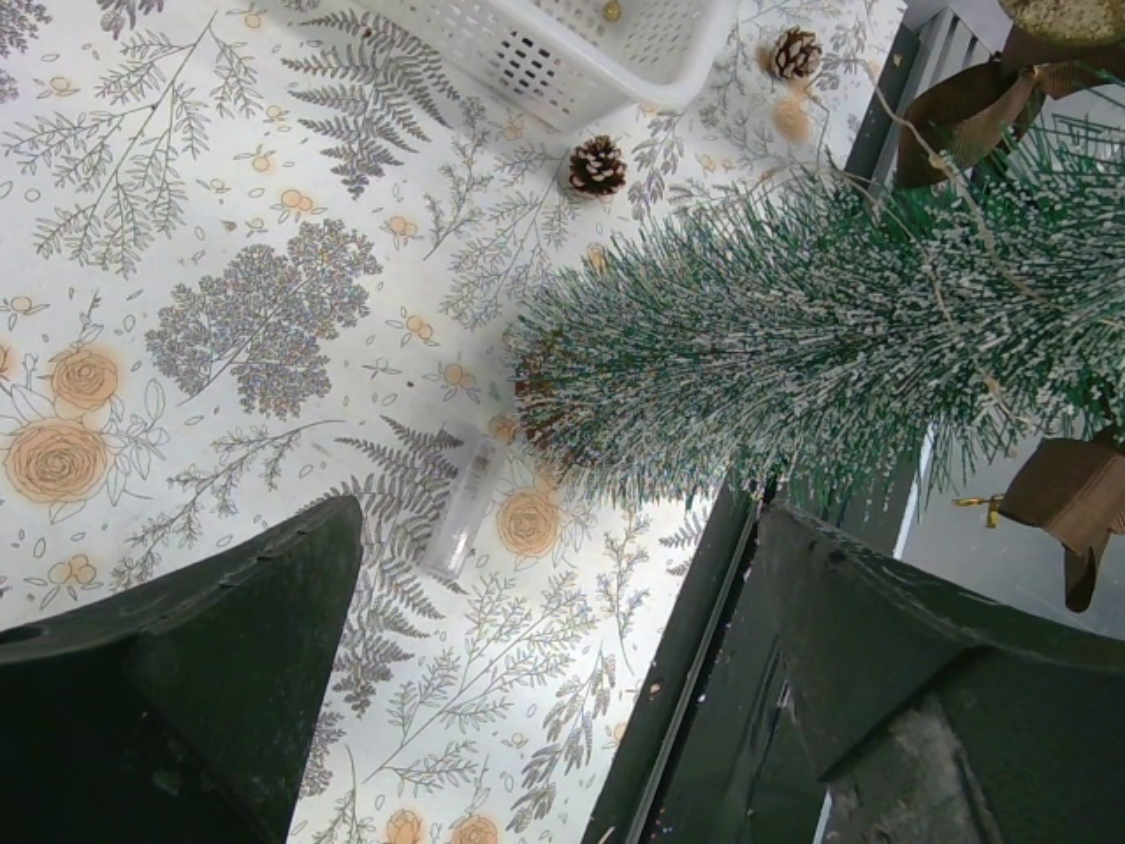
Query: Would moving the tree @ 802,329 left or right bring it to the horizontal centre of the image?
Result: Left.
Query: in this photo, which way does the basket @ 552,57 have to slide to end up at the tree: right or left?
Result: Right.
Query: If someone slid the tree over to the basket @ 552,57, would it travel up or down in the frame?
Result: Up.
